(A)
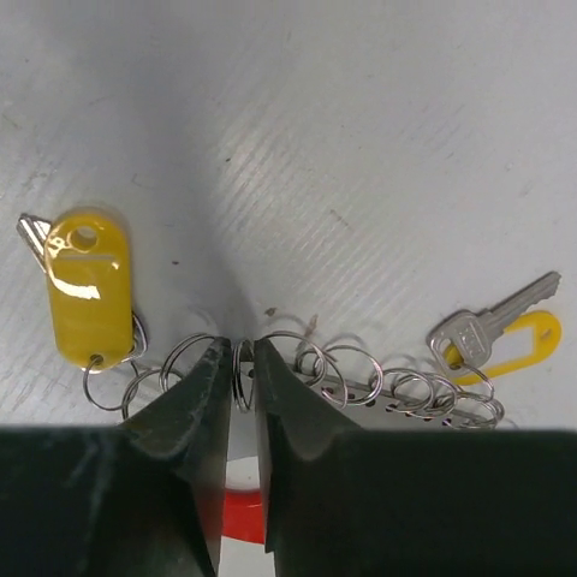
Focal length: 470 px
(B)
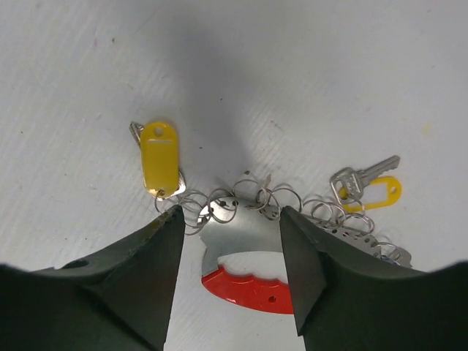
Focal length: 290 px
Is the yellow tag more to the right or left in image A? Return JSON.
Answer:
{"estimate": "left"}
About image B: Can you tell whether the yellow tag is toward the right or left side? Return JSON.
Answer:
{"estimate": "left"}
